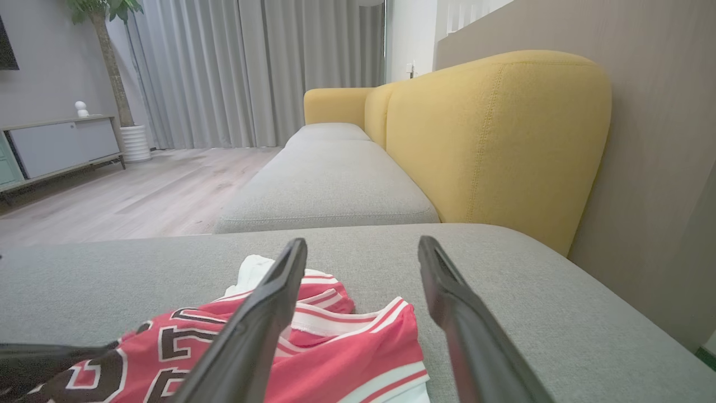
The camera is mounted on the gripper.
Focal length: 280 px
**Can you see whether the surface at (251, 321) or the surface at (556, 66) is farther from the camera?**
The surface at (556, 66)

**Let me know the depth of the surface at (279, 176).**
84.9 cm

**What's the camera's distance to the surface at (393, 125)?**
141.2 cm

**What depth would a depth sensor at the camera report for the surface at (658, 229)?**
49.2 cm

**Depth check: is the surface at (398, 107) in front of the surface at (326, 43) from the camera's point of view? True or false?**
True

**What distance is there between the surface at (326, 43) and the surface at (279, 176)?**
315.5 cm

